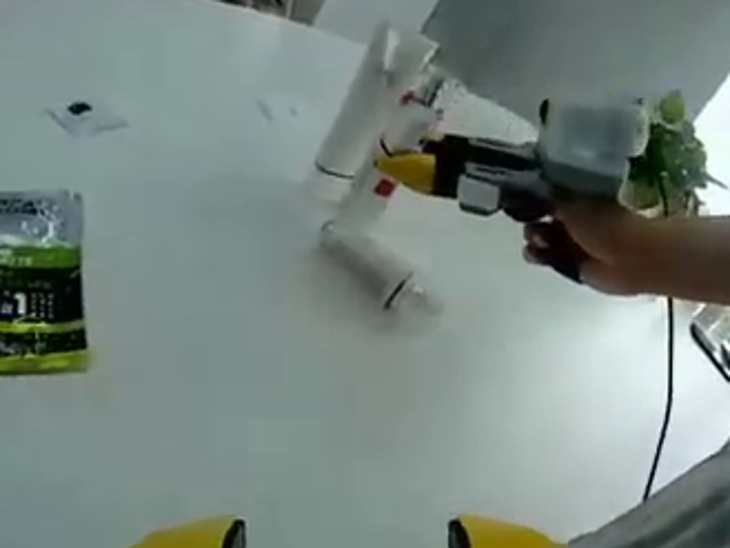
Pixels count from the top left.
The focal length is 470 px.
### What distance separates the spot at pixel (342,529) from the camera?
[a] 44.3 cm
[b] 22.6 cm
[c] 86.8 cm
b

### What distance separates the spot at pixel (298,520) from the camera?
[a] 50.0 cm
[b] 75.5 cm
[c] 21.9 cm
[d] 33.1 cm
c

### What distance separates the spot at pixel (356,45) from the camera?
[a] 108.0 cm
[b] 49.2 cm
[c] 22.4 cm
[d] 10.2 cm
a

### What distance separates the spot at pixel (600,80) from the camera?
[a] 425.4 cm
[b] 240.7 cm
b

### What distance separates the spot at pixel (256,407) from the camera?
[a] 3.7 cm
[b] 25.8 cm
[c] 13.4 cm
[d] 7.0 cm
b

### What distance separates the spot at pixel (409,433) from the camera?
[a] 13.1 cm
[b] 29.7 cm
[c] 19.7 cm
b

